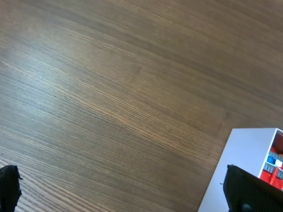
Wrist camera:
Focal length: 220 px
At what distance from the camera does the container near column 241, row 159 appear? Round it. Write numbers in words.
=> twelve inches
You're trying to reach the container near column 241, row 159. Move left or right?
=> right
